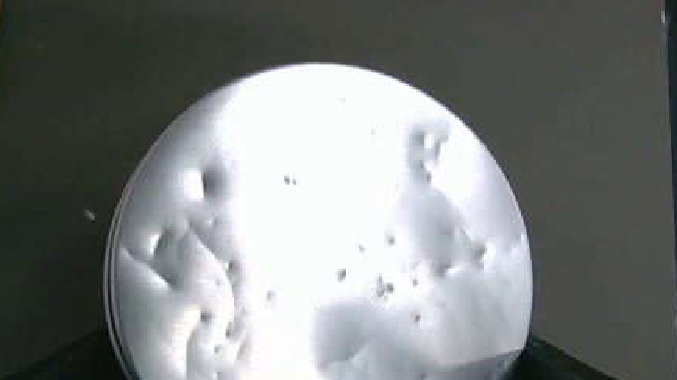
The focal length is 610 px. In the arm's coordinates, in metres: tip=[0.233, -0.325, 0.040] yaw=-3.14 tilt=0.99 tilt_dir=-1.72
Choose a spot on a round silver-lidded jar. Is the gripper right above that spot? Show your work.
Round silver-lidded jar: pixel (319, 263)
Spot straight below the gripper: (308, 339)
Gap right in the image ≈ -0.007 m
Gap up in the image ≈ 0.015 m
Image right, in the arm's axes = (cos(yaw), sin(yaw)) = (cos(-3.14), sin(-3.14)) = (-1.000, -0.002)
Image up, in the arm's axes = (-sin(yaw), cos(yaw)) = (0.002, -1.000)
Move = gap right × image right + gap up × image up = -0.007 × (-1.000, -0.002) + 0.015 × (0.002, -1.000) = (0.007, -0.015) m
New position = tip + move = (0.233, -0.325) + (0.007, -0.015) = (0.240, -0.340) m
Length of the move = √(0.007² + (-0.015)²) = 0.017 m
Lined up (within 0.02 m)? 0.017 < 0.02, so yes
